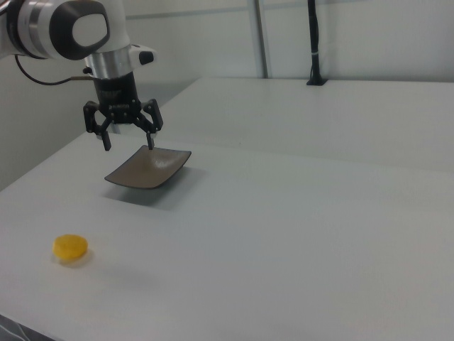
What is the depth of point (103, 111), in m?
0.85
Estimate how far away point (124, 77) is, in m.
0.81
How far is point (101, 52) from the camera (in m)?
0.75
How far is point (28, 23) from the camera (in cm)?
66.0
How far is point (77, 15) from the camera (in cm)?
65.5
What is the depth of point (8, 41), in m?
0.69
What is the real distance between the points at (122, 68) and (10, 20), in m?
0.19
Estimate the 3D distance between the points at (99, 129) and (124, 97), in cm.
10.6
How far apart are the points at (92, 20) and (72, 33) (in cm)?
4.4
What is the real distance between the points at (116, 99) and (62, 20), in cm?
18.9
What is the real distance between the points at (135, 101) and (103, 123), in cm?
8.4
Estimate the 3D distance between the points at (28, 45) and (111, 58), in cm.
13.5
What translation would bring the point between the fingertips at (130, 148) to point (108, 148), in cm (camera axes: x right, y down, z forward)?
-4.4, 0.2, -0.7
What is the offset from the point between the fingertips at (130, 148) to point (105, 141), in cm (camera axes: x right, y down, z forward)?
-4.7, -1.4, -1.7
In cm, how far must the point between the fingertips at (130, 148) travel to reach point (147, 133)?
5.8
